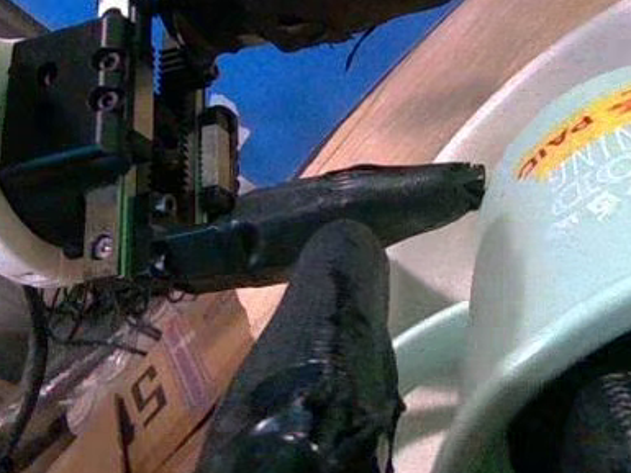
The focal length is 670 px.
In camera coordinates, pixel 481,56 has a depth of 33.7 cm.
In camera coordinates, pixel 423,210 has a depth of 14.8 cm.
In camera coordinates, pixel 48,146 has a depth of 15.3 cm.
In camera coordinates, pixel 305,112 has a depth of 40.2 cm.
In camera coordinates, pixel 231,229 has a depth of 16.5 cm.
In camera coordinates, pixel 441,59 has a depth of 36.5 cm.
